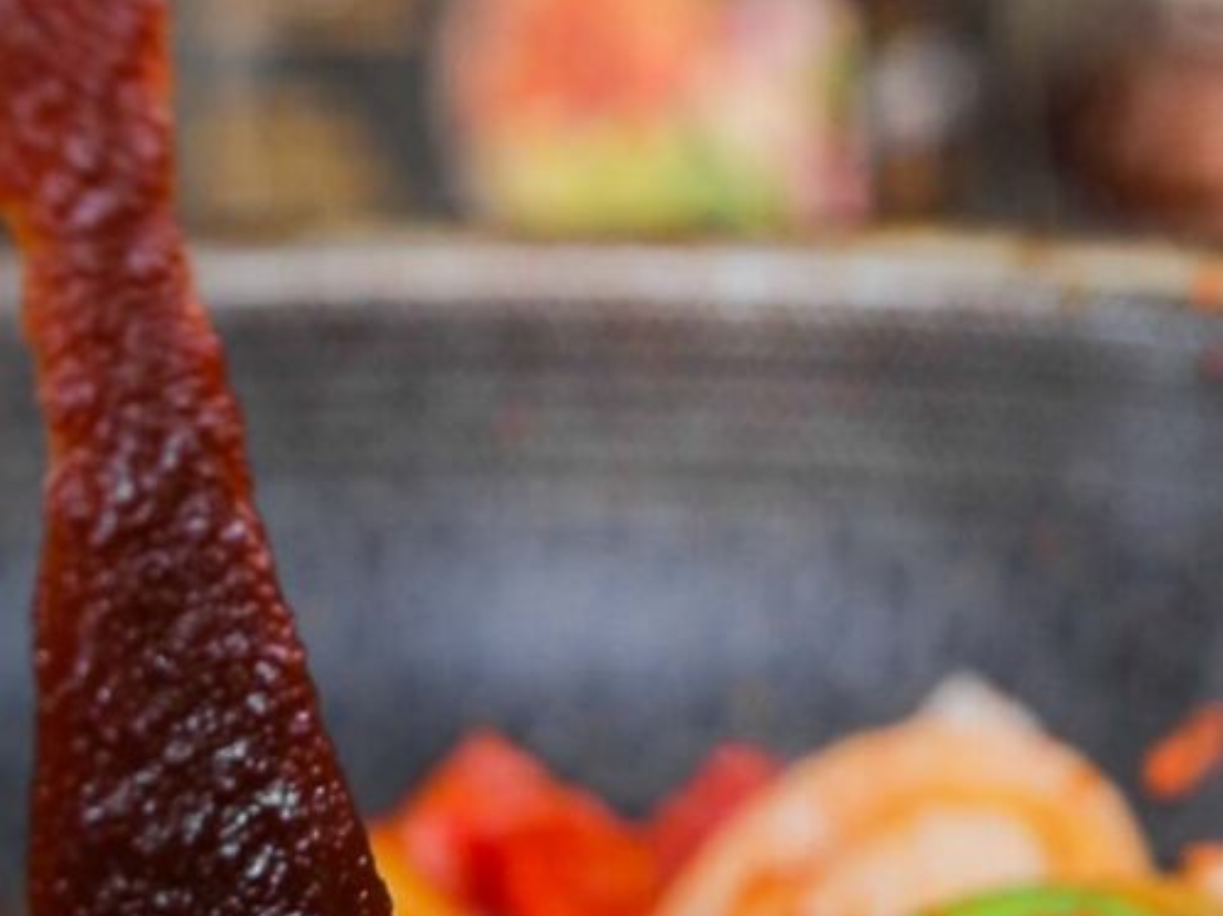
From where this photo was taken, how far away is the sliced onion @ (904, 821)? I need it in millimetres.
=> Approximately 481 mm.
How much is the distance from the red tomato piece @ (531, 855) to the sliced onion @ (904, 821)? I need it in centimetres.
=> Approximately 4.1 cm.
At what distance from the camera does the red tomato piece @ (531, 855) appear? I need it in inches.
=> Approximately 19.2 in.
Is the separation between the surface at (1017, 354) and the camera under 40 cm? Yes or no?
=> No.
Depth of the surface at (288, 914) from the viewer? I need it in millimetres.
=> Approximately 394 mm.
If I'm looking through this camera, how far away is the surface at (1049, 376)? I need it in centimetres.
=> Approximately 50.7 cm.
